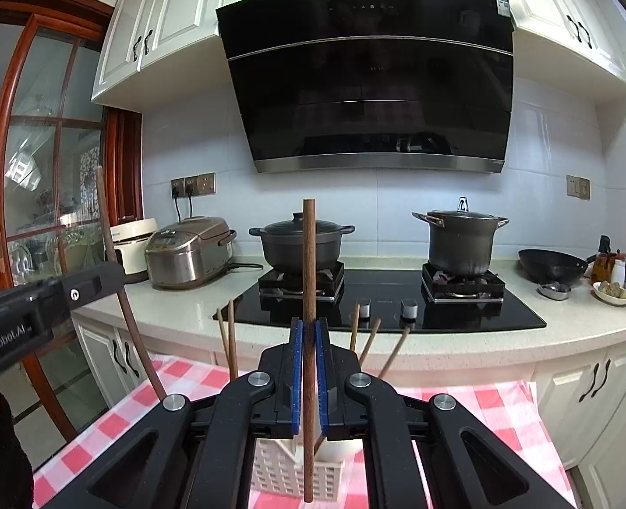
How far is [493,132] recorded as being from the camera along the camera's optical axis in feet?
2.227

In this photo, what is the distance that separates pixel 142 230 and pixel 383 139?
0.951m

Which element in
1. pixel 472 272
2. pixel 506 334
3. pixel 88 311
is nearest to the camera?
pixel 506 334

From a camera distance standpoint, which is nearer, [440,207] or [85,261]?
[440,207]

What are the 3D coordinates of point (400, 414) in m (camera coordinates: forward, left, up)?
(0.062, -0.024, -0.044)

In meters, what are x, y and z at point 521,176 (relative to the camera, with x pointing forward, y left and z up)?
(0.819, -0.842, 0.321)

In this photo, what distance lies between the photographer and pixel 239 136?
103.7cm

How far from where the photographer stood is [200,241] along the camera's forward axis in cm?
82.3

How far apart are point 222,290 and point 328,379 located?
0.789 metres

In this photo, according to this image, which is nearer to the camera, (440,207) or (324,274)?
(324,274)

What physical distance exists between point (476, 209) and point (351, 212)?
19.74 inches

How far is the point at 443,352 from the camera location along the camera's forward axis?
0.428 m

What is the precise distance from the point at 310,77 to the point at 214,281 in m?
0.748

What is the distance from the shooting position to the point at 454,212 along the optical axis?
2.073 feet

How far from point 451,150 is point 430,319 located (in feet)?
1.885

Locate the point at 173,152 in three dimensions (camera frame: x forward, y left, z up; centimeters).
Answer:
(112.4, 67.3, 50.0)

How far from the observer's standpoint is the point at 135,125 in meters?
1.095

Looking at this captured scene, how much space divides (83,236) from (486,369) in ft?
5.878

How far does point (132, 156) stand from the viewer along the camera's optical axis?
1.128m

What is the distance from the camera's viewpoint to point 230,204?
1112 mm

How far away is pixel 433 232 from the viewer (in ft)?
2.251

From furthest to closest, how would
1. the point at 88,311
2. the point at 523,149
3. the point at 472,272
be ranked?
the point at 523,149 → the point at 88,311 → the point at 472,272

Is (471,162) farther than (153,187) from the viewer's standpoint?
No
